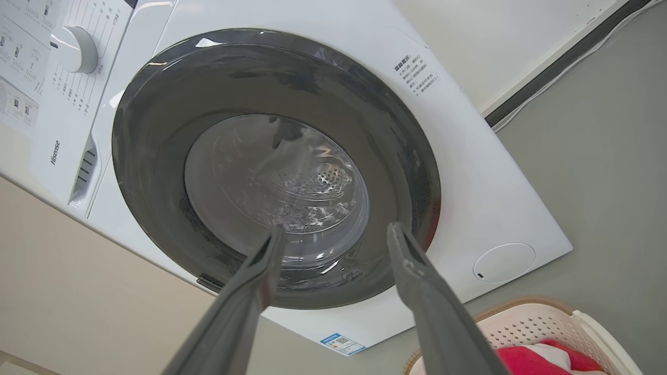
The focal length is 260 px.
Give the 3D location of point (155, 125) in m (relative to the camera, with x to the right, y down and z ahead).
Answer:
(-0.220, -0.078, 0.307)

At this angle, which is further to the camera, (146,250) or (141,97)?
(146,250)

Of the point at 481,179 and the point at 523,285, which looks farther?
the point at 523,285

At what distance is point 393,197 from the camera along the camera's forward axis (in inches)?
12.84

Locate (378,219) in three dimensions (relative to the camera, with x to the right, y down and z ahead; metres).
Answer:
(0.061, 0.042, 0.352)

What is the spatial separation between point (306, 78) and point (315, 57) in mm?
22

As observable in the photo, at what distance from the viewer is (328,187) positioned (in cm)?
41.6

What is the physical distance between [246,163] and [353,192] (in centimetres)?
17.3

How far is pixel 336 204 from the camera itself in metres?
0.423

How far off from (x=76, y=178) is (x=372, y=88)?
486 mm

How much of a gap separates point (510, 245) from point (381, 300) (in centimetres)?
24.4

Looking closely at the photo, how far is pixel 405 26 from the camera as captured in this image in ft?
0.842

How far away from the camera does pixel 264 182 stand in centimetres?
42.0

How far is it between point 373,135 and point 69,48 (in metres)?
0.379

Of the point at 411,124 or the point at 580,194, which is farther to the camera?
the point at 580,194

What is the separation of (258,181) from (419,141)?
26.3 centimetres

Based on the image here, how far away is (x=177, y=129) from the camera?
12.50 inches

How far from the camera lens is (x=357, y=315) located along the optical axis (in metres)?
0.524

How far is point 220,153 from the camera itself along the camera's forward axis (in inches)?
14.94

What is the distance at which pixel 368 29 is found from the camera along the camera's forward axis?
0.260 meters

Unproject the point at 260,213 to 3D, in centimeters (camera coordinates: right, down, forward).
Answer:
(-13.1, 4.4, 45.2)
